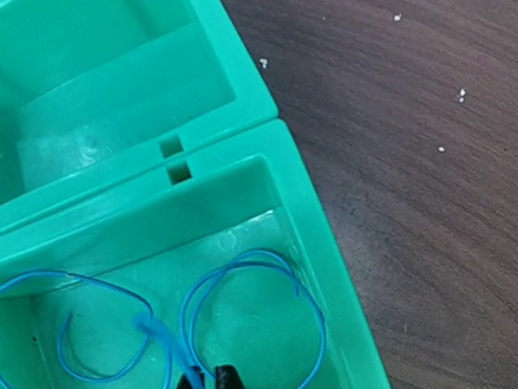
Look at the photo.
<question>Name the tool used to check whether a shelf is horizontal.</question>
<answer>A spirit level.</answer>
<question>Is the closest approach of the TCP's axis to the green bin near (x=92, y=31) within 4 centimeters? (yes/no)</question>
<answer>no</answer>
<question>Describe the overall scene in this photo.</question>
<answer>Two green plastic containers sit side by side on a dark brown wood-grain surface. The nearer one has thin blue cords or wires curled up in it, while the visible part of the other looks empty. A few small pale specks are scattered on the surface to the right.</answer>
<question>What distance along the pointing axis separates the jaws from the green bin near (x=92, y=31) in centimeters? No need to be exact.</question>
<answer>16 centimeters</answer>
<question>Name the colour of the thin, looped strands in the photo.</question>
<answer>The looped strands are blue.</answer>
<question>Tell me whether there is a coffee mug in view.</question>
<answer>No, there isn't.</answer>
